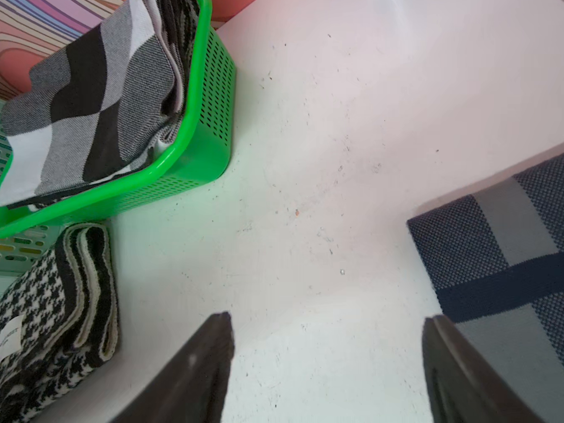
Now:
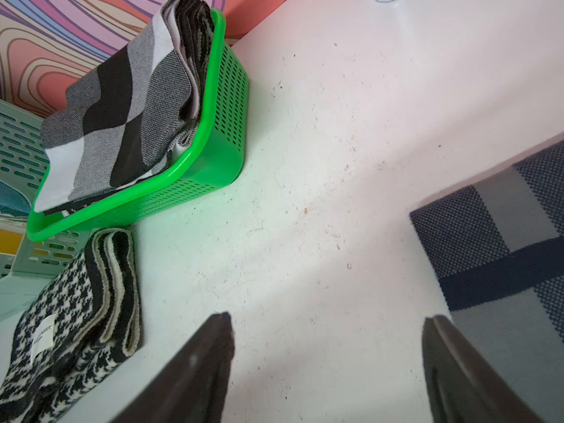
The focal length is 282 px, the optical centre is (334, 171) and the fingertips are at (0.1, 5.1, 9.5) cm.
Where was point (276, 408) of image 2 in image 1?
[266, 416]
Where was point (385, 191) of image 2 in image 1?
[380, 195]
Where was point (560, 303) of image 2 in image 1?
[557, 320]
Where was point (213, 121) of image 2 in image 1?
[198, 114]
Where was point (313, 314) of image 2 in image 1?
[304, 320]
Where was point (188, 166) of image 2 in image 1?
[171, 164]
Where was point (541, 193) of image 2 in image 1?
[542, 208]
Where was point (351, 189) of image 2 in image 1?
[344, 191]
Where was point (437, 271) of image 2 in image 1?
[434, 282]
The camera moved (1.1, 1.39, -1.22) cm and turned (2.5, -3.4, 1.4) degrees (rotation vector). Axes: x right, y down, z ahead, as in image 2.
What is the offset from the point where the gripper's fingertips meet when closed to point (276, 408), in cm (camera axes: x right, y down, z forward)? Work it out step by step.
In image 1: (266, 416)
Lens distortion: small
With the camera's turn undone = (266, 416) rotated by (-2.5, 3.4, -1.4) degrees = (287, 437)
Shift in y = 437 - 408 = 29 px
Pixels from centre = 437 - 171 = 266 px
Depth = (focal length × move down - pixels from centre × move ahead) / shift = (282 × 1.39 - 266 × (-1.22)) / 29 = (391.98 - (-324.52)) / 29 = 716.5 / 29 = 24.7 cm
Right of the camera ≈ -5.0 cm
Down from the camera ≈ 19.4 cm
Offset = (right, down, depth) - fingertips = (-5.0, 19.4, 24.7) - (0.1, 5.1, 9.5) = (-5.1, 14.3, 15.2) cm
Between the fingers? no
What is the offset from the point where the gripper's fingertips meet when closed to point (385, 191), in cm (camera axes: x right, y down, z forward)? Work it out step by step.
In image 1: (380, 195)
Lens distortion: small
With the camera's turn undone = (380, 195) rotated by (-2.5, 3.4, -1.4) degrees = (398, 206)
Shift in y = 206 - 191 = 15 px
Pixels from centre = 206 - 171 = 35 px
Depth = (focal length × move down - pixels from centre × move ahead) / shift = (282 × 1.39 - 35 × (-1.22)) / 15 = (391.98 - (-42.7)) / 15 = 434.68 / 15 = 29.0 cm
Right of the camera ≈ 5.3 cm
Down from the camera ≈ 1.9 cm
Offset = (right, down, depth) - fingertips = (5.3, 1.9, 29.0) - (0.1, 5.1, 9.5) = (5.2, -3.2, 19.5) cm
Between the fingers? no
